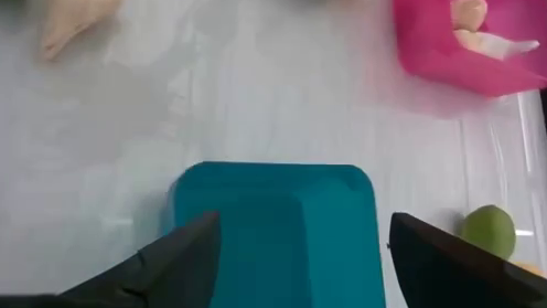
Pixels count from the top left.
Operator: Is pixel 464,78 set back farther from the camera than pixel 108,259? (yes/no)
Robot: Yes
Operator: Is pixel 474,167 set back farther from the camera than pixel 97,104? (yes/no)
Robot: Yes
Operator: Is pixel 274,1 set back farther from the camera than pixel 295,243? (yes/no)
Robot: Yes
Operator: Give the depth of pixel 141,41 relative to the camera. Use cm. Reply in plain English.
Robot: Looks like 24.5 cm.
